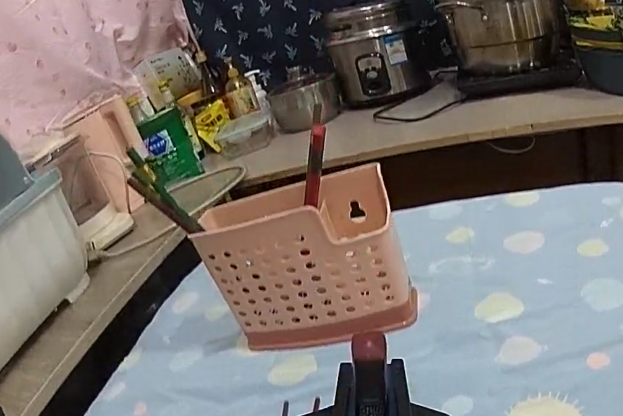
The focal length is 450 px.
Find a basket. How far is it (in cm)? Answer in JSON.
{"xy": [299, 275], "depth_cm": 40.6}
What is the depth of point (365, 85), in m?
1.036
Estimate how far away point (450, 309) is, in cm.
43.2
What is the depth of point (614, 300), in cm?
37.0
